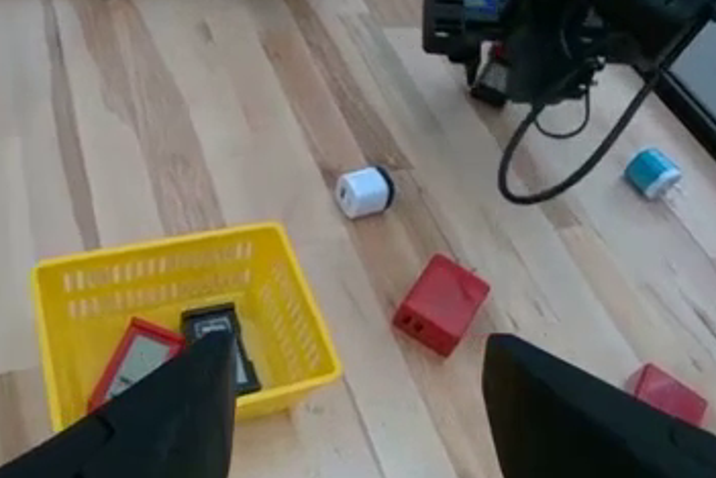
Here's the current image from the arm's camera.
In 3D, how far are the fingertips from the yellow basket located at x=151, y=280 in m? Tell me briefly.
approx 0.320 metres
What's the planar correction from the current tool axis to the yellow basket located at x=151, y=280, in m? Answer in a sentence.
Go 0.105 metres to the left and 0.108 metres down.
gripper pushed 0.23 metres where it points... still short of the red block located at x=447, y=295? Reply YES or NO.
YES
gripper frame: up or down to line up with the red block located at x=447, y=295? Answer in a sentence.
In gripper coordinates, the vertical direction toward the red block located at x=447, y=295 is down.
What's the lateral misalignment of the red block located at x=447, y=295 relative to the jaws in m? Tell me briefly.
Around 0.087 metres to the right.
